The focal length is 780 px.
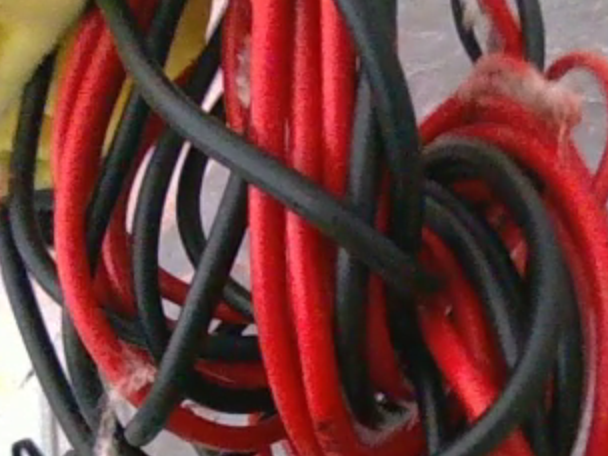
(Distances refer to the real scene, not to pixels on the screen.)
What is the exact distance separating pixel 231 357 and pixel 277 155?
0.026m

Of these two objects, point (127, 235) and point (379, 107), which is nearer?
point (379, 107)

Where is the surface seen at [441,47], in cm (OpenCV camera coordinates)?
(7.7, -10.1, 43.9)

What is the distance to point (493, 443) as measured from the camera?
0.221 feet

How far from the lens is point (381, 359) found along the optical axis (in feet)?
0.264

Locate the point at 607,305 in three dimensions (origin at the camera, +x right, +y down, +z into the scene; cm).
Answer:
(3.1, 0.8, 7.6)

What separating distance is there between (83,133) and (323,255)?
0.126 ft

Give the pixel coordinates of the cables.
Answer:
(351, 217)

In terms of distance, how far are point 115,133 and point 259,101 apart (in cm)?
3.0

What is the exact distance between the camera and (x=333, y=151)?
77mm

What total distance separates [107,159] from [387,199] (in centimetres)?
4.1

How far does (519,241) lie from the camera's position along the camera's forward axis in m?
0.080

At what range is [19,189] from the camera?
0.112 m

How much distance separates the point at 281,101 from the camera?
0.257 feet

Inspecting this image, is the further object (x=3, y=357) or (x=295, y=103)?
(x=3, y=357)

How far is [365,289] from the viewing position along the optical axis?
0.078 m

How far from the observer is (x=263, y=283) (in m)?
0.079

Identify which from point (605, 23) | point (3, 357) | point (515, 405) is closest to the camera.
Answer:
point (515, 405)
